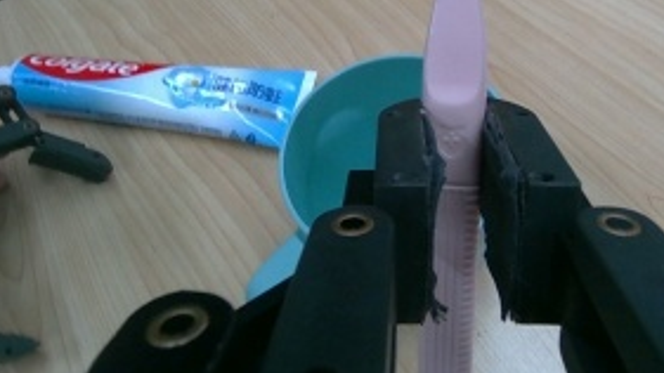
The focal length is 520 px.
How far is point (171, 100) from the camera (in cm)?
30.7
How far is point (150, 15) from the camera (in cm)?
39.2
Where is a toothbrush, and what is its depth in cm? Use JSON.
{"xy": [454, 43], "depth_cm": 9.8}
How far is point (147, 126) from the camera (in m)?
0.318
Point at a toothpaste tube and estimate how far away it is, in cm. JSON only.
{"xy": [225, 102], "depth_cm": 30.8}
